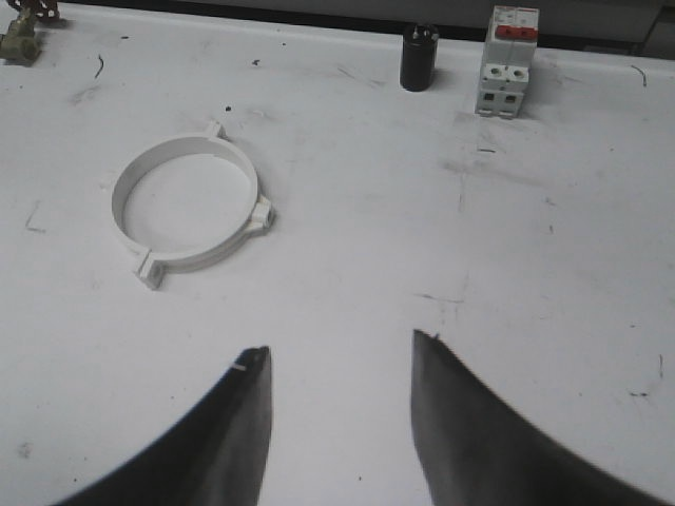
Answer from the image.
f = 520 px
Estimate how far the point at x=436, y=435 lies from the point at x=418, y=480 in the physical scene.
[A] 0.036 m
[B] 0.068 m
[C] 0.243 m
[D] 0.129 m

C

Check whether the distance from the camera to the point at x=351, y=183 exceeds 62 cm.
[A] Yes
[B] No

B

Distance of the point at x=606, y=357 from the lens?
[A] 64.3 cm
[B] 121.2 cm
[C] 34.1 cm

C

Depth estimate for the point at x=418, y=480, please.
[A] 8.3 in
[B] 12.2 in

B

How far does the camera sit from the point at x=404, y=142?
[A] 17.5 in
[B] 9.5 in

A

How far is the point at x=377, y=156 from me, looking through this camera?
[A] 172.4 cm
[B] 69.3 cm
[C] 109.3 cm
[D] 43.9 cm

D

